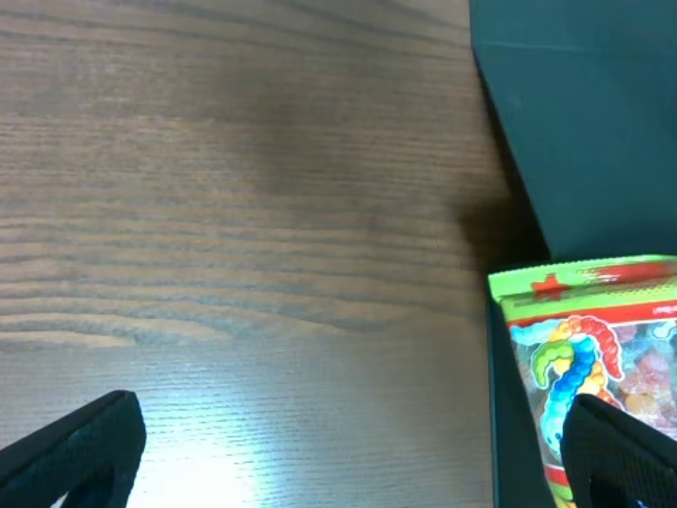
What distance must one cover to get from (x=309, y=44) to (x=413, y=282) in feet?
0.589

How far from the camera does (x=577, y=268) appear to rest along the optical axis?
0.239m

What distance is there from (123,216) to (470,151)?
0.239 m

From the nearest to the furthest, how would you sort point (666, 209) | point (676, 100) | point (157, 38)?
point (666, 209)
point (157, 38)
point (676, 100)

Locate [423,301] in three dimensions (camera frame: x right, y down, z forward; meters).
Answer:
(0.059, 0.033, 0.317)

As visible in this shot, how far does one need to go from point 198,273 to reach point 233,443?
111 mm

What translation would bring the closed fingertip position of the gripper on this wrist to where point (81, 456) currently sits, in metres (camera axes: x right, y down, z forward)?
(-0.044, 0.000, -0.019)

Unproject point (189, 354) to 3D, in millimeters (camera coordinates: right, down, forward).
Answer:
(-94, 64, 292)

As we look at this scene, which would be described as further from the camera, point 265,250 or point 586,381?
point 265,250

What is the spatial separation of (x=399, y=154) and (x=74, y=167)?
0.211 m

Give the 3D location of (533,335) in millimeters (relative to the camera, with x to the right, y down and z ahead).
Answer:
(101, 42, 234)

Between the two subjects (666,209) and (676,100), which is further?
(676,100)

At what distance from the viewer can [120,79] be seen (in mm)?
295

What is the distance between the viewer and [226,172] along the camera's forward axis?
0.302 m

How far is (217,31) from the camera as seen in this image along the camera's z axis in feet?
1.006

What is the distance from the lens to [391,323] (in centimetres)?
31.3

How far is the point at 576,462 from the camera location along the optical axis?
8.9 centimetres

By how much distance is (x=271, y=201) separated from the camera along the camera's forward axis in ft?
1.001

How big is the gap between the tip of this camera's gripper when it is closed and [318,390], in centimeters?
21.6

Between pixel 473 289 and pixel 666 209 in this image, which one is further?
pixel 473 289

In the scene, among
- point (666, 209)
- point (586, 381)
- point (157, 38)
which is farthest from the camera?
point (157, 38)

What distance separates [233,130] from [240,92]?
27 millimetres

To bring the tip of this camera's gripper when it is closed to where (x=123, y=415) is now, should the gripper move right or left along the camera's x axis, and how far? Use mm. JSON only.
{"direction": "left", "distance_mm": 44}

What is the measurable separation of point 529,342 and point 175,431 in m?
0.218

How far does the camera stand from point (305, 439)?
0.984 ft

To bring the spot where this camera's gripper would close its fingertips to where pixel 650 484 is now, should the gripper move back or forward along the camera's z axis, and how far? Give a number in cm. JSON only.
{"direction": "back", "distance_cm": 2.7}

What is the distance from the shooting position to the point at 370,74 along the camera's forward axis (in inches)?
12.64
